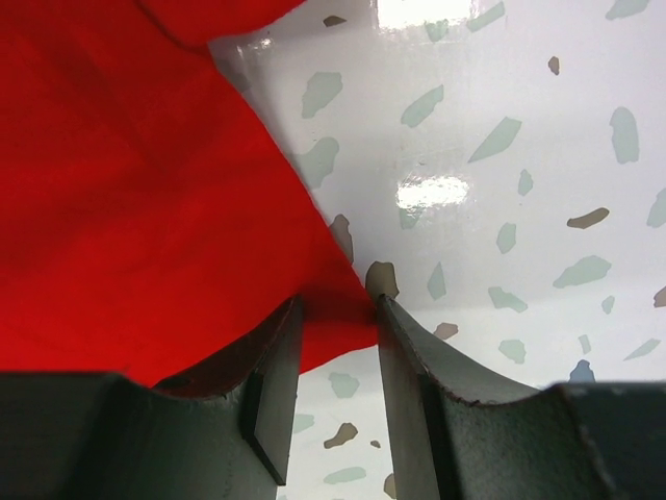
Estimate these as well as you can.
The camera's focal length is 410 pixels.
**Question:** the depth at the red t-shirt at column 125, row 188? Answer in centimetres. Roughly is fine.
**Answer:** 12 cm, roughly.

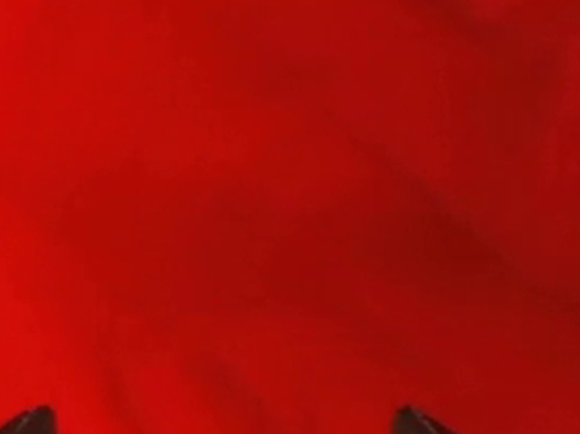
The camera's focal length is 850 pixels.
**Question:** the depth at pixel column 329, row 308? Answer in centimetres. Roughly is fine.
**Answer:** 20 cm, roughly.

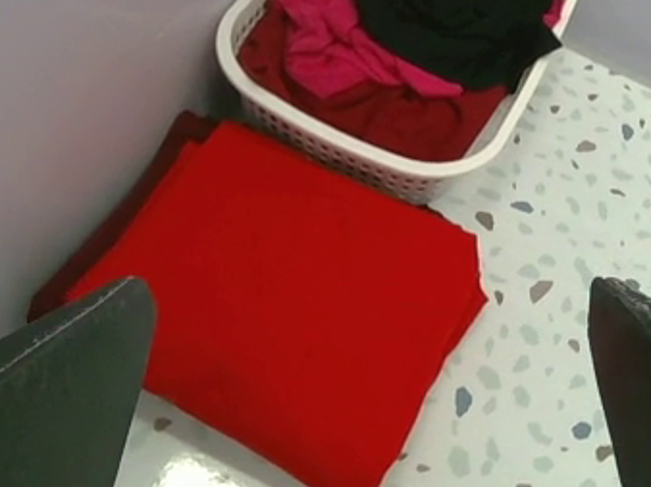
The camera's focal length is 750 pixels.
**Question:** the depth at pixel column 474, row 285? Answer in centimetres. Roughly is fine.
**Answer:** 53 cm, roughly.

